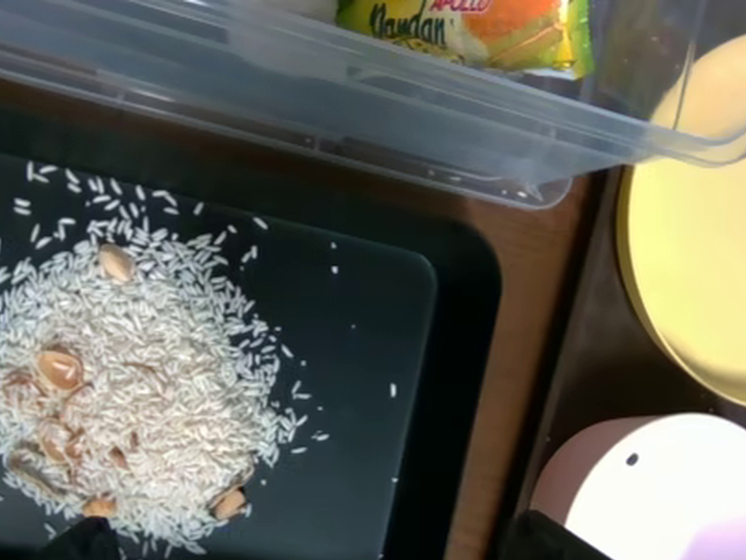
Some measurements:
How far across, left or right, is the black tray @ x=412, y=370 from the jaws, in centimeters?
Just about 5.0 cm to the right.
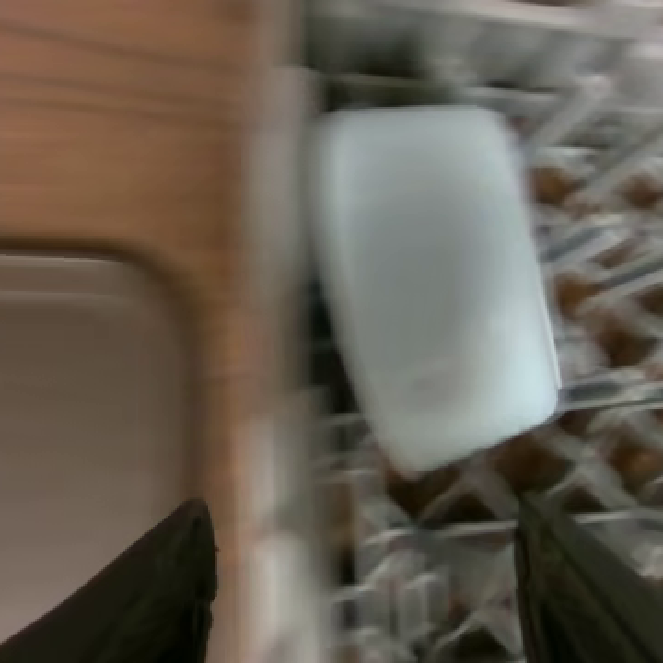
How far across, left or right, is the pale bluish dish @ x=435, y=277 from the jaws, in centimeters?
Just about 2.3 cm to the right.
